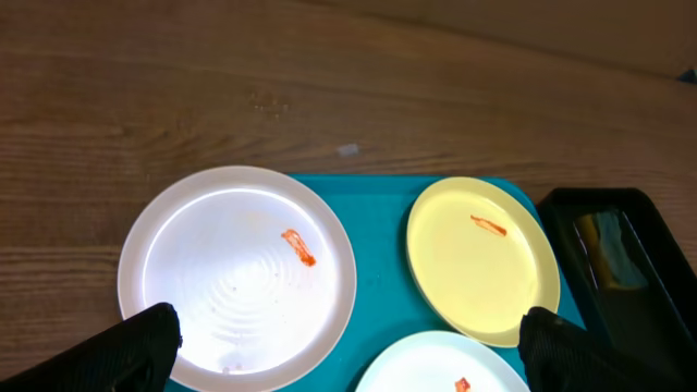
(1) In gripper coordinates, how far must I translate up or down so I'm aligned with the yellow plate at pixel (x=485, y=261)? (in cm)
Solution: down by 16.8 cm
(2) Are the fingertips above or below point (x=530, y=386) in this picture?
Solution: above
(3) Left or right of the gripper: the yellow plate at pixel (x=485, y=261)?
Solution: right
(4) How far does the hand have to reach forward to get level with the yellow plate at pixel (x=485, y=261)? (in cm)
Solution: 25.4 cm
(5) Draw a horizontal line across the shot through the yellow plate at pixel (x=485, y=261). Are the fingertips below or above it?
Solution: below
